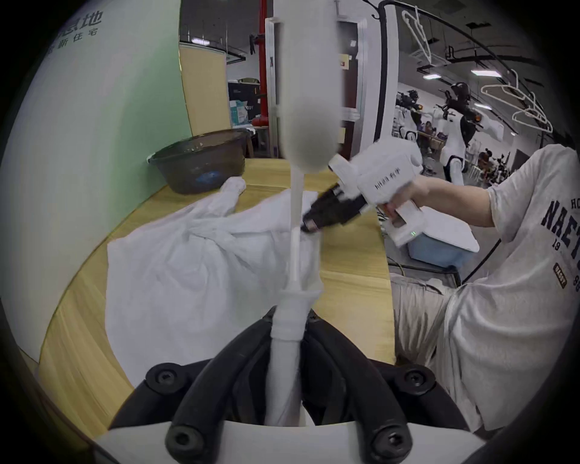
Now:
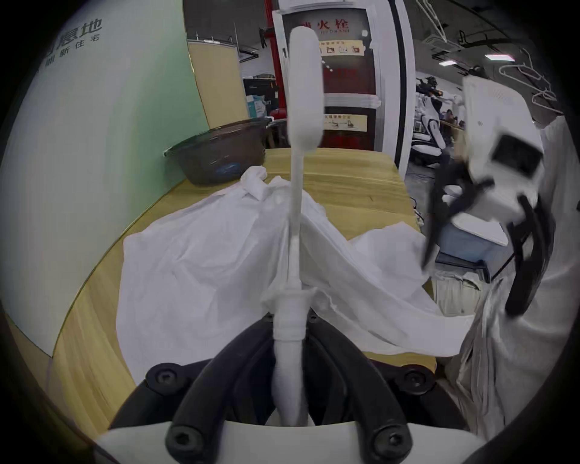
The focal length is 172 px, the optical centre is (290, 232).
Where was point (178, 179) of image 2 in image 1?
[159, 185]
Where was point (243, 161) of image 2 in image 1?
[223, 171]
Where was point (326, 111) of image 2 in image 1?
hidden
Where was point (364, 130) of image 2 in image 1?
[342, 141]
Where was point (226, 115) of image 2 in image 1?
[209, 122]
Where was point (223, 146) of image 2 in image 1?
[206, 157]
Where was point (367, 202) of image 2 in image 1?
hidden
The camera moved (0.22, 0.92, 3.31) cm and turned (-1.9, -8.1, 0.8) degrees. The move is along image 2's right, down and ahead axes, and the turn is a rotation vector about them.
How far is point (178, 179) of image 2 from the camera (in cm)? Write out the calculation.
Match in image 1: (159, 185)
Lens distortion: too large to triangulate
Estimated depth ≈ 57.4 cm
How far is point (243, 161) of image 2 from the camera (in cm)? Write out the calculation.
Match in image 1: (223, 171)
Lens distortion: too large to triangulate
Estimated depth ≈ 47.9 cm
